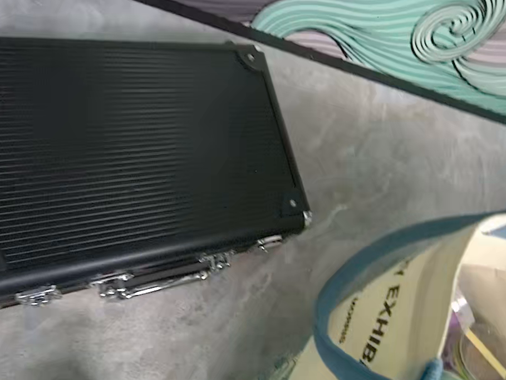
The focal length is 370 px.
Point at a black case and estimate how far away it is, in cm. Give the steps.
Position in the image: (117, 169)
Edges: (111, 41), (131, 296)
Apparent span = √((131 - 111)² + (296 - 41)²) = 256 px
Physical span ≈ 22.1 cm
Distance = focal length · physical span / apparent span = 370 · 22.1 / 256 = 31.9 cm
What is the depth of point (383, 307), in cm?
24.1
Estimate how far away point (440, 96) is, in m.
0.636
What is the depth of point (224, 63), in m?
0.394
